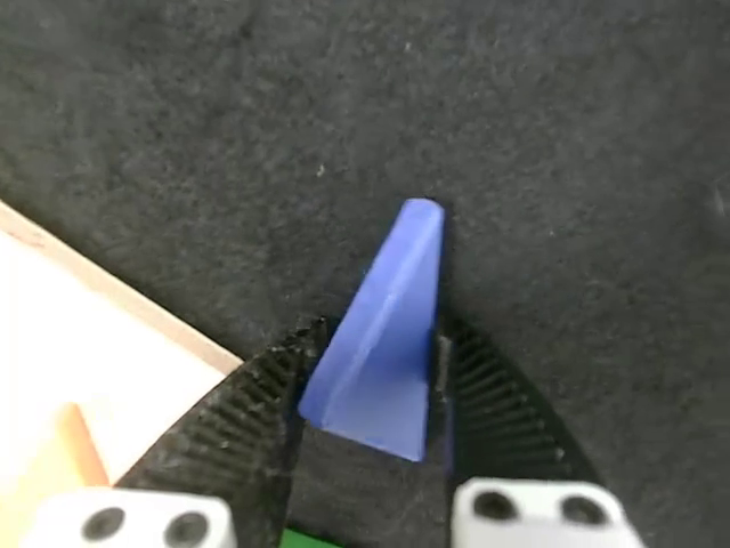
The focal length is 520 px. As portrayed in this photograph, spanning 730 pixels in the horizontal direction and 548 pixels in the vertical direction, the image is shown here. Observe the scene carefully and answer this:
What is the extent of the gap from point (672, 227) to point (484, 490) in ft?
0.229

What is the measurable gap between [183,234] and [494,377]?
2.77 inches

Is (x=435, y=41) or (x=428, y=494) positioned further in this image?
(x=428, y=494)

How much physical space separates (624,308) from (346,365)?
6.4 centimetres

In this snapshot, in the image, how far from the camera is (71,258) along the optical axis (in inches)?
4.15

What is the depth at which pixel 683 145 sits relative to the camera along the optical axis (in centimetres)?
10.2

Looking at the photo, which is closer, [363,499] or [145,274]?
[145,274]

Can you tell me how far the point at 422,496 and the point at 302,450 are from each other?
3.5 centimetres

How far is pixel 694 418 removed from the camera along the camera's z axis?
0.129m

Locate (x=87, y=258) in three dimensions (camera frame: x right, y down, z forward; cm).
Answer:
(-5.7, -0.2, 11.0)

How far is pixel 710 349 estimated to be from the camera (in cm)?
12.1

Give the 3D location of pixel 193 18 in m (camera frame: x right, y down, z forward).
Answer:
(-0.029, -0.044, 0.092)

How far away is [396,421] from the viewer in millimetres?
115

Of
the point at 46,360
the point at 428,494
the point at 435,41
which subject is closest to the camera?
the point at 435,41

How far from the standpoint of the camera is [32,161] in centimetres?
10.2

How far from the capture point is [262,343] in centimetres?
11.9

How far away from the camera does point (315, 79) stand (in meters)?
0.096

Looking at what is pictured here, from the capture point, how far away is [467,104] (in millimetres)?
98

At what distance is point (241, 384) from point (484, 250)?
5.7 cm

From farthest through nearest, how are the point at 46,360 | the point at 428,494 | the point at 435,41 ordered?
the point at 428,494 → the point at 46,360 → the point at 435,41

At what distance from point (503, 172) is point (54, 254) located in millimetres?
91

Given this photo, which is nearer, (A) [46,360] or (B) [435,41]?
(B) [435,41]

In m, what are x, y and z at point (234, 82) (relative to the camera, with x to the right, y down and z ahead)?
(-0.023, -0.034, 0.096)
